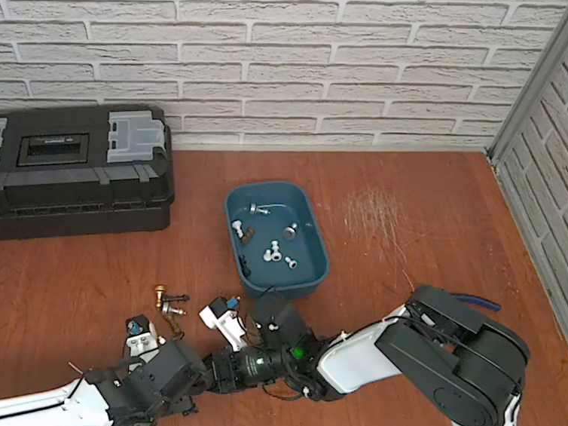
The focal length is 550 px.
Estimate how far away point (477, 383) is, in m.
0.510
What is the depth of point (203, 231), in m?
1.093
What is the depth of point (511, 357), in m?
0.532
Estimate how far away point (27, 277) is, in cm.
102.5
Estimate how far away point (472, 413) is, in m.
0.509
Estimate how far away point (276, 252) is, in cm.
103.8
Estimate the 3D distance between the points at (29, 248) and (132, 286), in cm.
22.7
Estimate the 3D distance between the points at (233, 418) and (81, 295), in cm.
34.7
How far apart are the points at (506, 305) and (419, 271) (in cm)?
15.8
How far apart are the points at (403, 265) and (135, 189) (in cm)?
52.6
